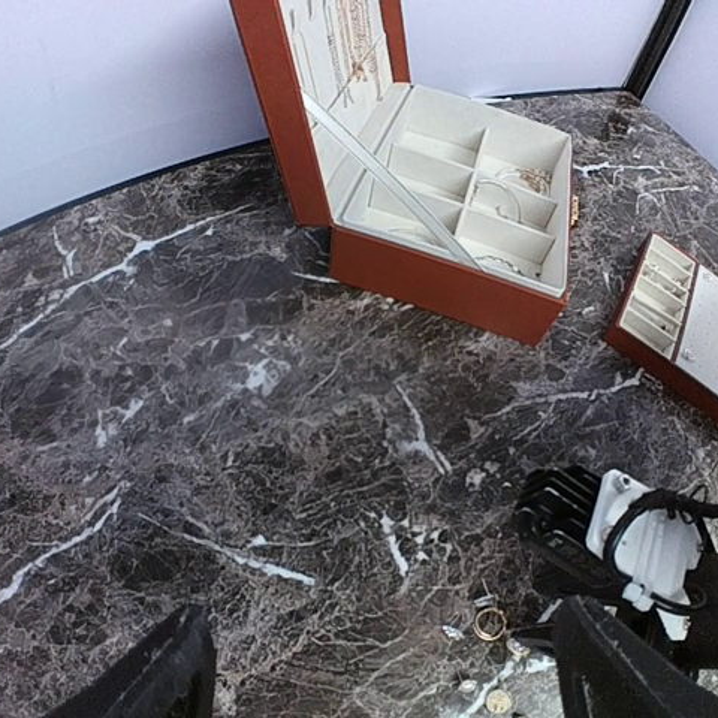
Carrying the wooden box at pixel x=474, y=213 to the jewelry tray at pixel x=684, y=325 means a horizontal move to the right in the frame.
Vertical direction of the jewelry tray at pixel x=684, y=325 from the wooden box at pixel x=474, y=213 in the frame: down
